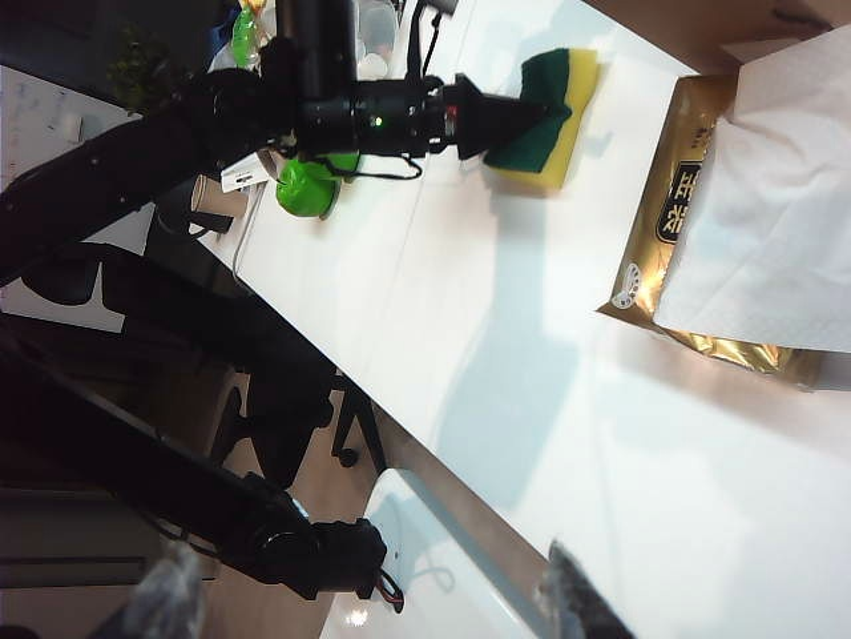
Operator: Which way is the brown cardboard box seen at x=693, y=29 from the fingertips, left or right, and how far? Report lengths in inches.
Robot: 4.9 right
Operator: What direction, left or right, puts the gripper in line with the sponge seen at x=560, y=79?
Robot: right
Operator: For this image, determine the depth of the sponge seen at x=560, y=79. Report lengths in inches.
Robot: 18.3
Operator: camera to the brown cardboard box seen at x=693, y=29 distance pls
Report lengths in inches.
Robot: 11.0
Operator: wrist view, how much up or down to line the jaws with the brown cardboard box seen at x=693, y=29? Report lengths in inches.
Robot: 1.9 up
